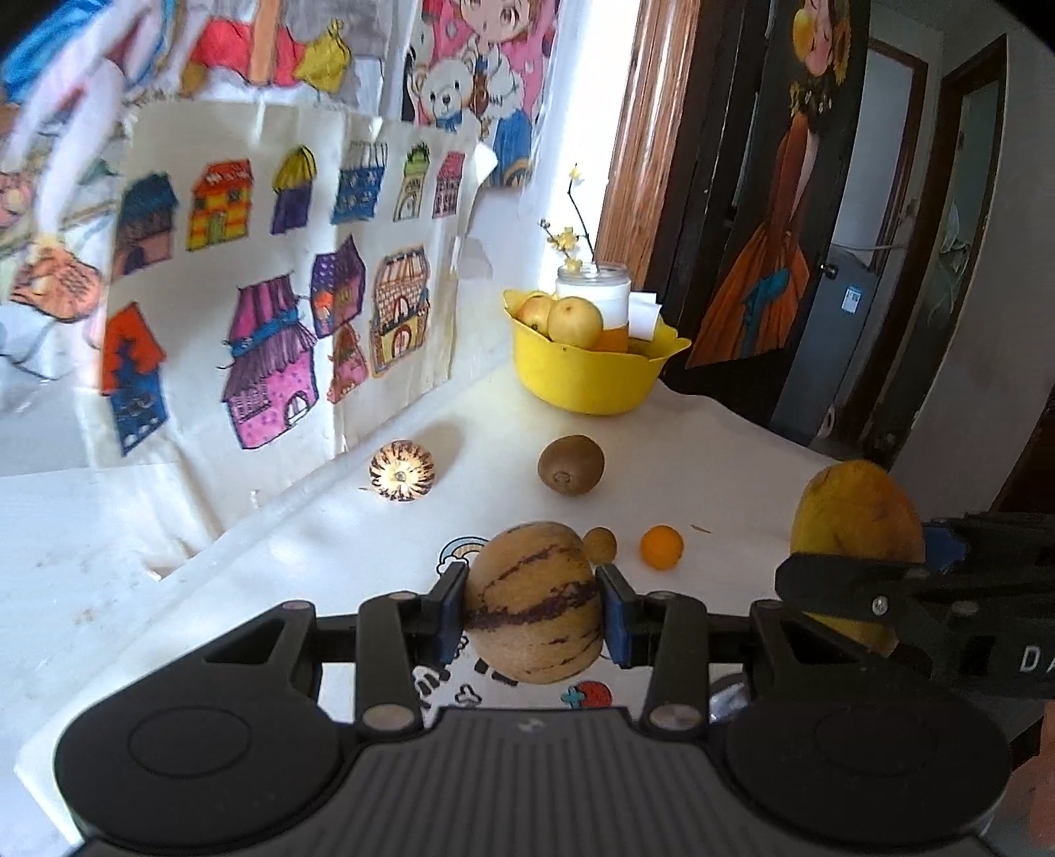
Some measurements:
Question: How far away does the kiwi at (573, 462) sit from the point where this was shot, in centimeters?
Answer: Estimated at 41.5 cm.

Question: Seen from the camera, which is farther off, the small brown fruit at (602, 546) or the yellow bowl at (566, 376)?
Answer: Farther: the yellow bowl

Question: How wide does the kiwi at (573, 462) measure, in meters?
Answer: About 0.057 m, judging by the image.

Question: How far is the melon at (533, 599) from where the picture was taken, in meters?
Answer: 0.122 m, roughly.

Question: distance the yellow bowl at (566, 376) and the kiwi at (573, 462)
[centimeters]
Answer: Straight line: 12.7 cm.

